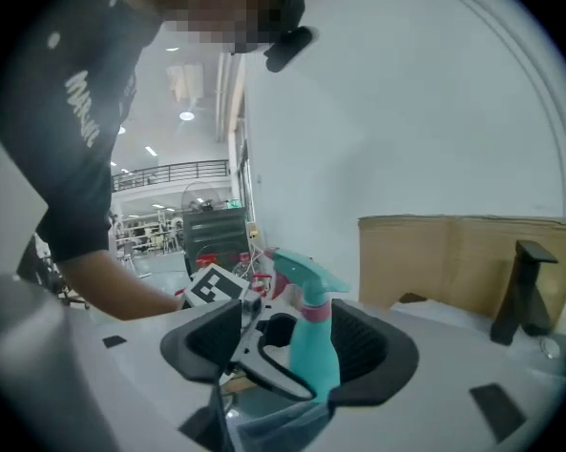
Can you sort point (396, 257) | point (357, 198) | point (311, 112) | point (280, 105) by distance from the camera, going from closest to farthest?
point (396, 257) < point (357, 198) < point (311, 112) < point (280, 105)

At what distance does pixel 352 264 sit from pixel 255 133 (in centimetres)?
131.6

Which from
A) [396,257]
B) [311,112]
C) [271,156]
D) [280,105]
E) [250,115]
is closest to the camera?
[396,257]

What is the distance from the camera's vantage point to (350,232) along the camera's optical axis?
0.499 metres

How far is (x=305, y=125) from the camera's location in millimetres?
603

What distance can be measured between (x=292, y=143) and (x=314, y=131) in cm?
18.3

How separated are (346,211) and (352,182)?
10.6cm

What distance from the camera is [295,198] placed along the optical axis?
798 millimetres

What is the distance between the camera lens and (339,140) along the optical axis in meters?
0.466

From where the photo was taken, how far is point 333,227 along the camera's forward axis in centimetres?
57.6

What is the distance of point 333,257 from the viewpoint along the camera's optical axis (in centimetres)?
60.0

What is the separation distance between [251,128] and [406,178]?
1423 millimetres

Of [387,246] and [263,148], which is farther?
[263,148]

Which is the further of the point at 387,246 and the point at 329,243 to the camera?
the point at 329,243

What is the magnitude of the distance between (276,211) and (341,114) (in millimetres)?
738

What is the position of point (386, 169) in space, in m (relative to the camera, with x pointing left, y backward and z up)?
(-0.298, -0.347, 0.166)

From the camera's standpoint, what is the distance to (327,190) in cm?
57.1

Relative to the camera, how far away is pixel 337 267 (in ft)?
1.921

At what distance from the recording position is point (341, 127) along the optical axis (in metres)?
0.444

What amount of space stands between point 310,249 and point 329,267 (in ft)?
0.488

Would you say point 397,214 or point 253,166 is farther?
point 253,166

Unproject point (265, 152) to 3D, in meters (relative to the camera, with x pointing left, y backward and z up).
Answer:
(0.135, -1.046, 0.577)

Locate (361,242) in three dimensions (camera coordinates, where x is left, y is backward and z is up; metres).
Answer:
(-0.268, -0.452, -0.057)
